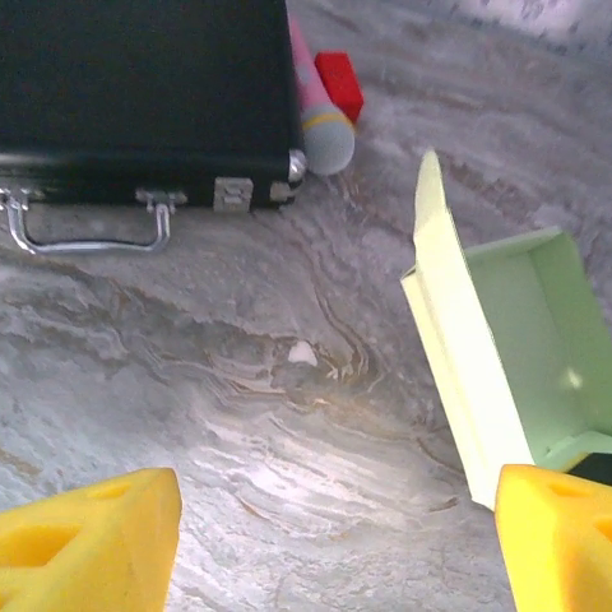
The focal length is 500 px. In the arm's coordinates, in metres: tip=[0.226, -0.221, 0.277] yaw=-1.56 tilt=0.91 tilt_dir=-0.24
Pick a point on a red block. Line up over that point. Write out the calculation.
Red block: pixel (338, 83)
Going straight down, the gripper lands at: (216, 522)
Gap right in the picture ≈ 0.069 m
Gap up in the picture ≈ 0.356 m
Picture right, in the arm's axes = (cos(yaw), sin(yaw)) = (cos(-1.56), sin(-1.56)) = (0.011, -1.000)
Picture up, in the arm's axes = (-sin(yaw), cos(yaw)) = (1.000, 0.011)
Move = gap right · picture right + gap up · picture up = 0.069 · (0.011, -1.000) + 0.356 · (1.000, 0.011) = (0.357, -0.065) m
Goal = tip + move = (0.226, -0.221) + (0.357, -0.065) = (0.583, -0.286) m
Length of the move = √(0.357² + (-0.065)²) = 0.363 m
Lined up before the move (within 0.02 m)? 0.363 ≥ 0.02, so no
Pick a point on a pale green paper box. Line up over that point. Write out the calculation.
Pale green paper box: pixel (539, 332)
Going straight down, the gripper lands at: (216, 522)
Gap right in the picture ≈ 0.202 m
Gap up in the picture ≈ 0.121 m
Picture right, in the arm's axes = (cos(yaw), sin(yaw)) = (cos(-1.56), sin(-1.56)) = (0.011, -1.000)
Picture up, in the arm's axes = (-sin(yaw), cos(yaw)) = (1.000, 0.011)
Move = gap right · picture right + gap up · picture up = 0.202 · (0.011, -1.000) + 0.121 · (1.000, 0.011) = (0.123, -0.201) m
Goal = tip + move = (0.226, -0.221) + (0.123, -0.201) = (0.349, -0.422) m
Length of the move = √(0.123² + (-0.201)²) = 0.236 m
Lined up before the move (within 0.02 m)? 0.236 ≥ 0.02, so no
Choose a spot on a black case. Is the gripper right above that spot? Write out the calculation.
Black case: pixel (107, 77)
Going straight down, the gripper lands at: (216, 522)
Gap right in the picture ≈ -0.107 m
Gap up in the picture ≈ 0.281 m
Picture right, in the arm's axes = (cos(yaw), sin(yaw)) = (cos(-1.56), sin(-1.56)) = (0.011, -1.000)
Picture up, in the arm's axes = (-sin(yaw), cos(yaw)) = (1.000, 0.011)
Move = gap right · picture right + gap up · picture up = -0.107 · (0.011, -1.000) + 0.281 · (1.000, 0.011) = (0.280, 0.110) m
Goal = tip + move = (0.226, -0.221) + (0.280, 0.110) = (0.506, -0.111) m
Length of the move = √(0.280² + 0.110²) = 0.301 m
Lined up (within 0.02 m)? 0.301 ≥ 0.02, so no
